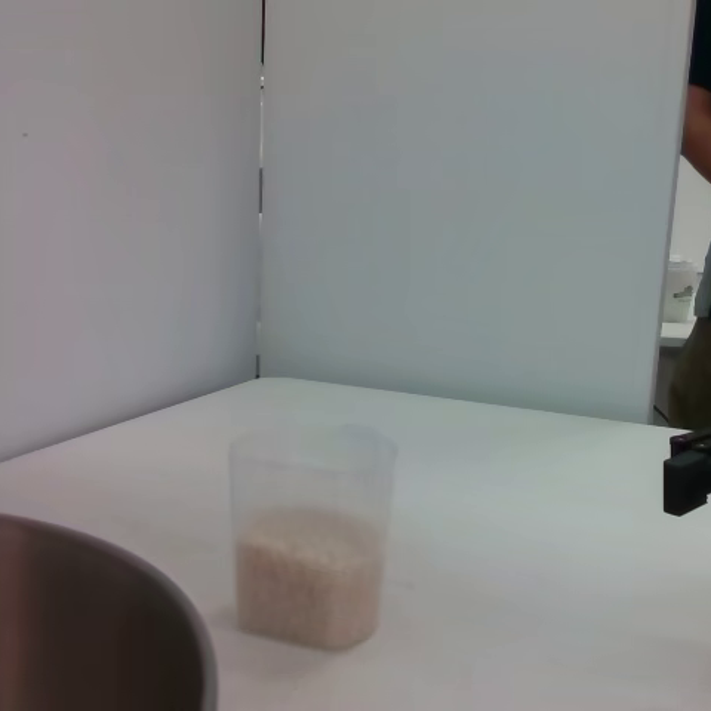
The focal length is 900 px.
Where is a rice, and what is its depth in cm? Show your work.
Location: (310, 573)
Edges: (238, 573), (381, 584)
Size in pixels = √((381 - 238)² + (584 - 573)²) = 143 px
Real size ≈ 6.0 cm
Distance = focal length × real size / size in pixels = 900 × 6.0 / 143 = 37.8 cm
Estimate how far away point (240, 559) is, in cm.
37.8
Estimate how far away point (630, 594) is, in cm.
43.6
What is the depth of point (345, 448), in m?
0.404
